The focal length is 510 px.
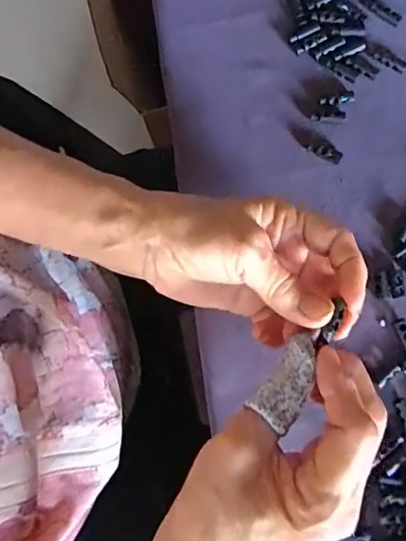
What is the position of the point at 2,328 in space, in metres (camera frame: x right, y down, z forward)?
(-0.118, 0.030, 0.353)

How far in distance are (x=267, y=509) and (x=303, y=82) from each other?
253 millimetres

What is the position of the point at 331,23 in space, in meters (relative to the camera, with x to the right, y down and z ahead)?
(0.090, -0.176, 0.327)

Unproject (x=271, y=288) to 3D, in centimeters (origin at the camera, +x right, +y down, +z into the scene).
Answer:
(3.6, 0.7, 25.4)

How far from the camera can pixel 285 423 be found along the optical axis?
24.5 cm

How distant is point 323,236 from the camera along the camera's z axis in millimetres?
265

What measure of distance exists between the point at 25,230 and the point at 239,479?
0.168m

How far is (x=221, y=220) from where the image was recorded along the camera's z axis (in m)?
0.256

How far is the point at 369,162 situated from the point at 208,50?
140 millimetres

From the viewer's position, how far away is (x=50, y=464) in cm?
36.2

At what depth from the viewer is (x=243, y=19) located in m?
0.346

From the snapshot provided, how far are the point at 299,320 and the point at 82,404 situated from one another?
17.6cm

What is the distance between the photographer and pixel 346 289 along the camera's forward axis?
253 mm

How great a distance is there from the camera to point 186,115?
345 mm

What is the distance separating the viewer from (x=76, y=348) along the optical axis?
364mm

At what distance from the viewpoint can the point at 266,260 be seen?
251 mm

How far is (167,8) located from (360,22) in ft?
0.462
